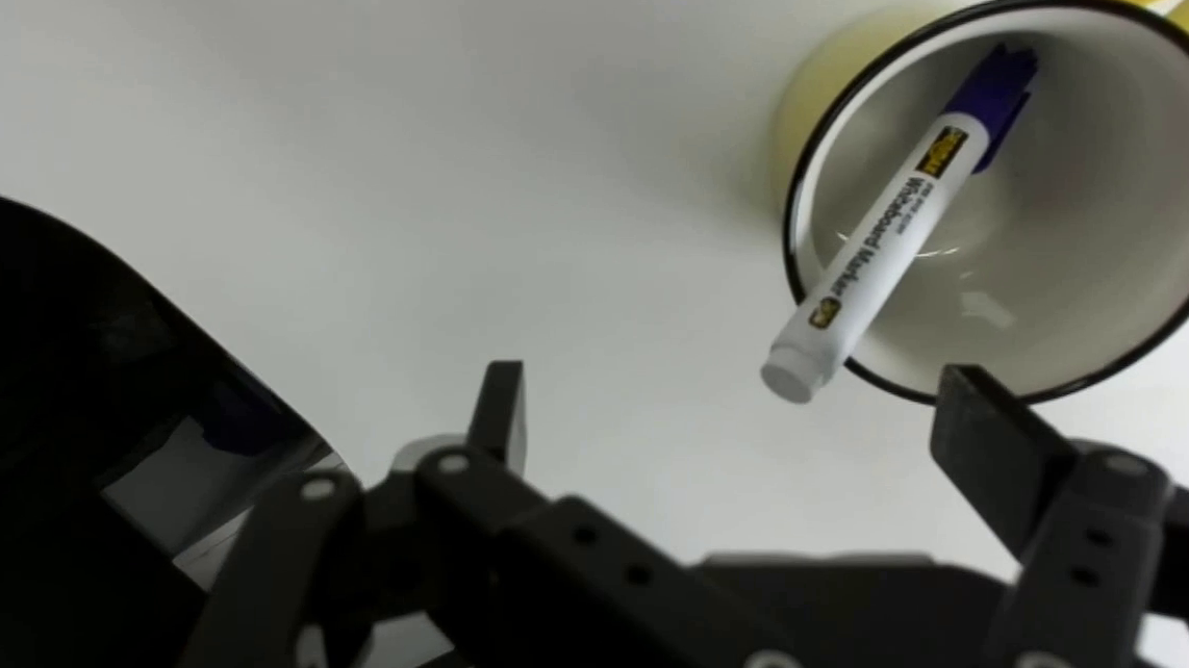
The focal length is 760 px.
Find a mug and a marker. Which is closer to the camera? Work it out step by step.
Mug: at (1074, 253), depth ~ 20.3 cm
Marker: at (816, 341), depth ~ 15.8 cm
Comparison: 15.8 < 20.3
Answer: marker
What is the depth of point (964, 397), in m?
0.147
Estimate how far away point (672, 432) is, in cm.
30.8
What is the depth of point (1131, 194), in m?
0.186
